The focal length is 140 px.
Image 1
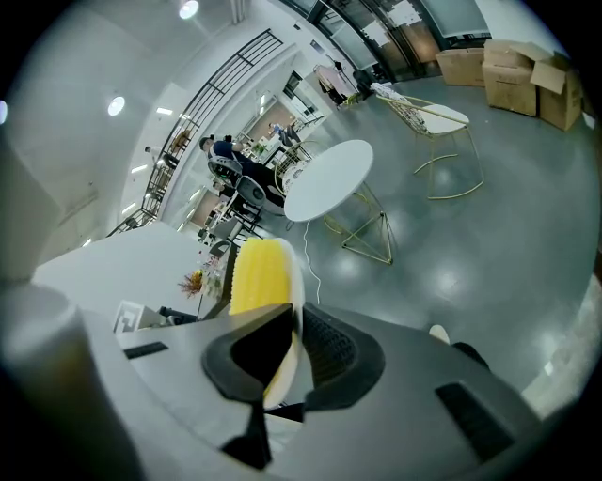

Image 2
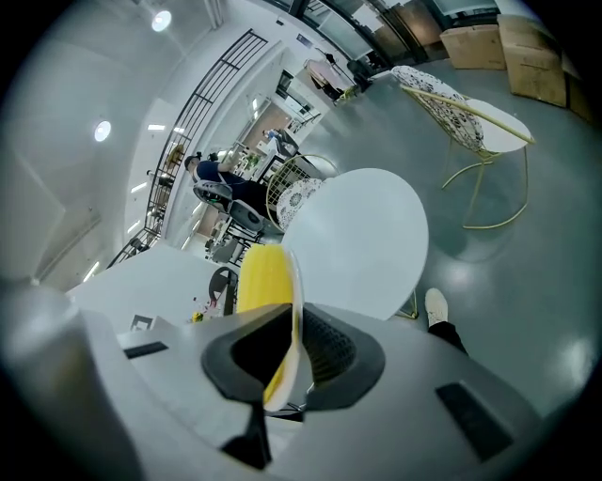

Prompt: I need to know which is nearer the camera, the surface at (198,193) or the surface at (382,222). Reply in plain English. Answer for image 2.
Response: The surface at (382,222) is nearer the lens.

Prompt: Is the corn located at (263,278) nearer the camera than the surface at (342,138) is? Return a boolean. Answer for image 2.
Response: true

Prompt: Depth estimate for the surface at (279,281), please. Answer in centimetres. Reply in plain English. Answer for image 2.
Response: Its depth is about 12.0 centimeters.

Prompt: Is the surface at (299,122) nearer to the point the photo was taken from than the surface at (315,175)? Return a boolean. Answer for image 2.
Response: false

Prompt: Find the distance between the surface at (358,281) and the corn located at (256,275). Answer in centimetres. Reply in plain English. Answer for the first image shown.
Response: I'd say 94.2 centimeters.

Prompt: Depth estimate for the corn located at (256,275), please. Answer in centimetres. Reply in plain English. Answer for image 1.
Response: About 12.0 centimeters.

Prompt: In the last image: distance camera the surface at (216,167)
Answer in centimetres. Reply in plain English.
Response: It's roughly 131.1 centimeters from the lens.

